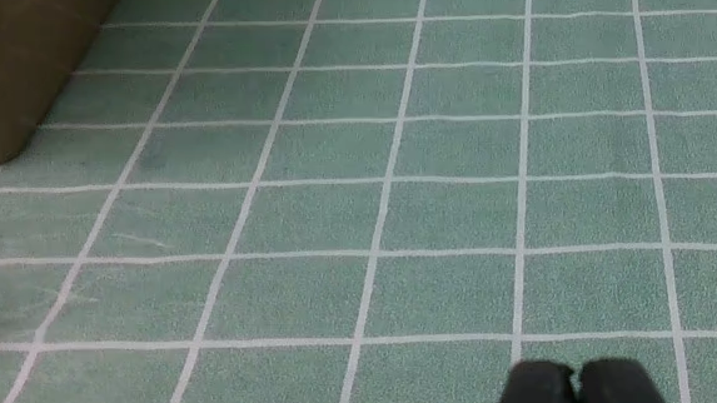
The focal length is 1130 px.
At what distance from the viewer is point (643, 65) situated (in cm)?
42.5

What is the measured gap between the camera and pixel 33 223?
39.5 cm

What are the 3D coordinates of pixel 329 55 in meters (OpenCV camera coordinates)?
(-0.012, -0.059, 0.464)

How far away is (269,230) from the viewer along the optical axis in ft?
1.233

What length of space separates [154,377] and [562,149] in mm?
153

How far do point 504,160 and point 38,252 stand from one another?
15.2 centimetres

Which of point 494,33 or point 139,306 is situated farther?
point 494,33

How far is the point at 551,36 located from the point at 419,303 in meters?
0.163

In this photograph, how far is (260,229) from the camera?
376 mm

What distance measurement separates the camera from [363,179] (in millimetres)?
391

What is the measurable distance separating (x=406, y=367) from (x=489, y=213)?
7.1 cm

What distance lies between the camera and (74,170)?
1.374ft

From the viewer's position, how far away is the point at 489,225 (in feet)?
1.182

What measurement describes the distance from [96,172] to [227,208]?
5.7 centimetres

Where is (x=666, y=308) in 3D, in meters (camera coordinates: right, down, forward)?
(0.088, 0.031, 0.319)

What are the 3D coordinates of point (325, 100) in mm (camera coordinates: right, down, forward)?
(-12, -38, 436)

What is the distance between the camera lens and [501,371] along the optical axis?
31.1cm

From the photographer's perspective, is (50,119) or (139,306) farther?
(50,119)

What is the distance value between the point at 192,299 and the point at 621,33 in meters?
0.205

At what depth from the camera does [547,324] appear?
322mm

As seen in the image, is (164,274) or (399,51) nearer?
(164,274)
